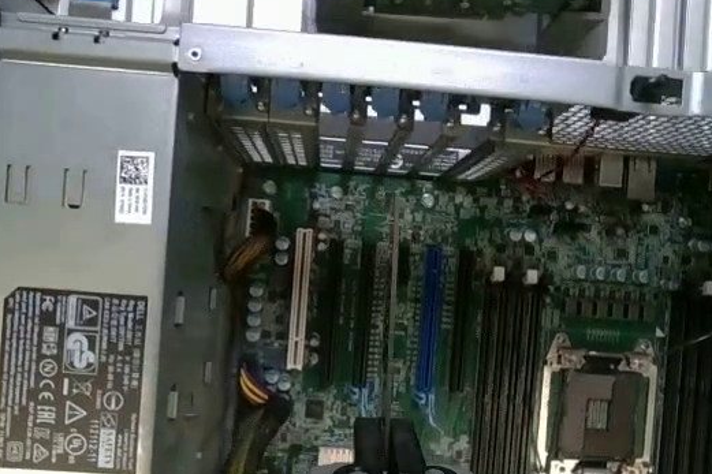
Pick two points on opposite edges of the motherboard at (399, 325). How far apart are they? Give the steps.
Actual span ≈ 27.7 cm
Edges: (239, 327), (668, 323)
Span in the image = sqrt((668 - 239)^2 + (327 - 323)^2) = 429 px
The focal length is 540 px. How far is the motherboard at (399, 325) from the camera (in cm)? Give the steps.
Depth = focal length * actual span / span in the image = 540 * 27.7 / 429 = 34.9 cm
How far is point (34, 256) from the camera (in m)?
0.188
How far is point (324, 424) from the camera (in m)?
0.341
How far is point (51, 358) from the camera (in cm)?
18.8
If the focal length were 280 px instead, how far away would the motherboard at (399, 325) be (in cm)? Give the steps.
Depth = focal length * actual span / span in the image = 280 * 27.7 / 429 = 18.1 cm
